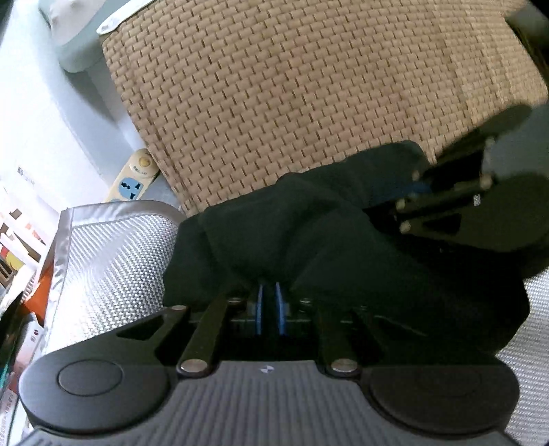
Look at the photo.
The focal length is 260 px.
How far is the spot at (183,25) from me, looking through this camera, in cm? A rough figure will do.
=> I'd estimate 20 centimetres.
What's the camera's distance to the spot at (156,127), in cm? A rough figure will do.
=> I'd say 24 centimetres.
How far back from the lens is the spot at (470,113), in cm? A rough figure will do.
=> 24 centimetres, roughly.
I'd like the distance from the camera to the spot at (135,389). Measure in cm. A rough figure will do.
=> 4 centimetres, roughly.
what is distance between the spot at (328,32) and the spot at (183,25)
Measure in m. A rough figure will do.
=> That's roughly 0.16 metres.
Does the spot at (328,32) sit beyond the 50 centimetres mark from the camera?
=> Nope.
